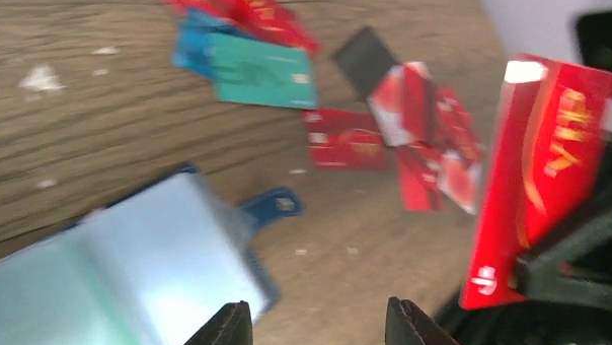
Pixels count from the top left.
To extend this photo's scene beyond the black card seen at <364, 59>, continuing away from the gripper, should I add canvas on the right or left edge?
right

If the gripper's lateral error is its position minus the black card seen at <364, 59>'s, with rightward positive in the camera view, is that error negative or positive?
negative

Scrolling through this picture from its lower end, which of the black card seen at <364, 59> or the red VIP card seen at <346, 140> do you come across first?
the red VIP card

